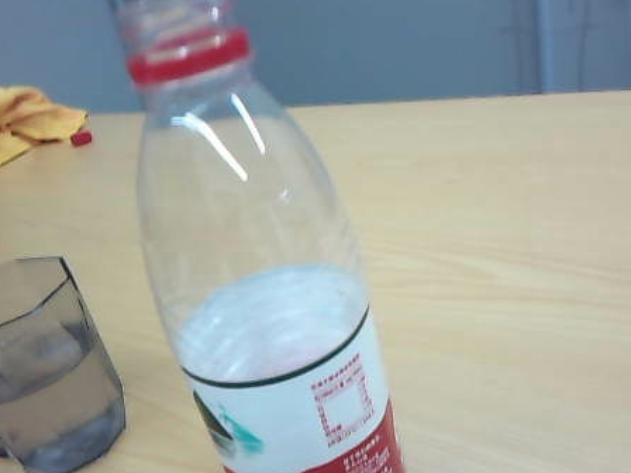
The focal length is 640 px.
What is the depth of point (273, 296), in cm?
17.0
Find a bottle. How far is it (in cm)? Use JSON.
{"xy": [279, 372], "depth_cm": 17.4}
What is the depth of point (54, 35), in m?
2.127
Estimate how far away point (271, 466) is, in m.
0.191
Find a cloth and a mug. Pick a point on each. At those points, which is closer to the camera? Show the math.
Cloth: pixel (17, 120), depth ≈ 103.3 cm
Mug: pixel (17, 372), depth ≈ 31.2 cm
Compare the depths: 31.2 < 103.3
Closer to the camera: mug
